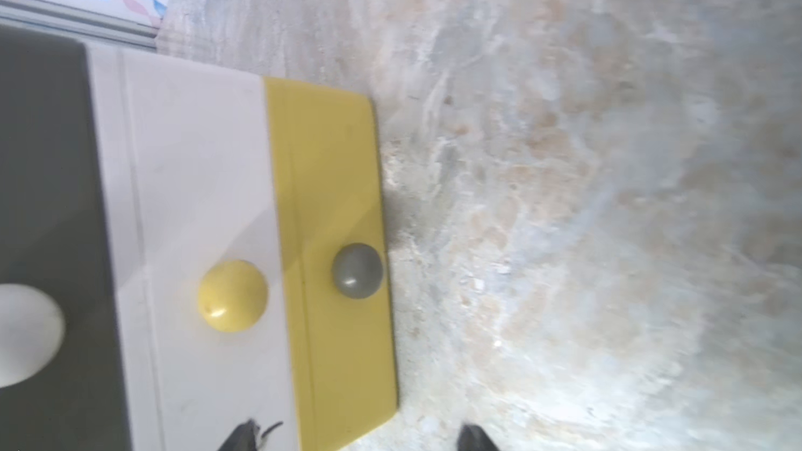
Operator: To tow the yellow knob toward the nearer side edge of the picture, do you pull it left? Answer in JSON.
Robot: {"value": "yes"}
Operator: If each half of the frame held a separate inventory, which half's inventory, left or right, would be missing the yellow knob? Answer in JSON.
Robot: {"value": "right"}
